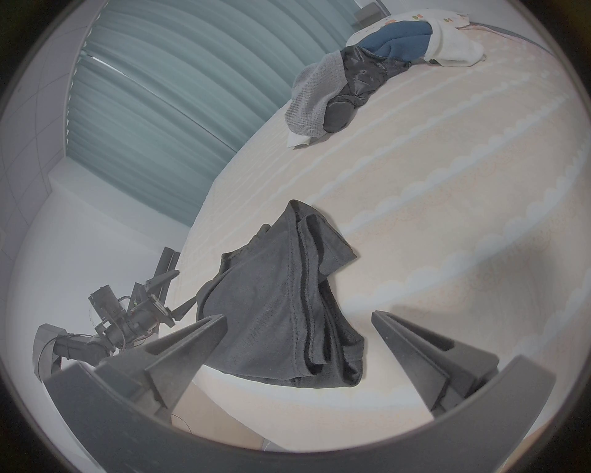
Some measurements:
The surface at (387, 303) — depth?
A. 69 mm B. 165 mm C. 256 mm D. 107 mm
D
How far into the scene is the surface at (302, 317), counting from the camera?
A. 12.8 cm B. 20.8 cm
A
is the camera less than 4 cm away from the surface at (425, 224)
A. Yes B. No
B
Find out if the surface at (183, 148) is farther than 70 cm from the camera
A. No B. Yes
B
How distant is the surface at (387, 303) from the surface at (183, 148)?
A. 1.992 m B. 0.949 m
A
